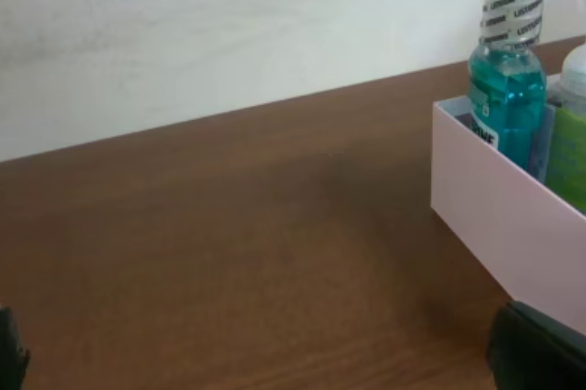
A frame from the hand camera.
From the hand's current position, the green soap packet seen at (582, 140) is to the right.
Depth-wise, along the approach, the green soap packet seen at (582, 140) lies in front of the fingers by 20.6 cm.
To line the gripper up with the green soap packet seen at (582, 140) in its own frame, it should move 19.9 cm to the right and 5.2 cm down.
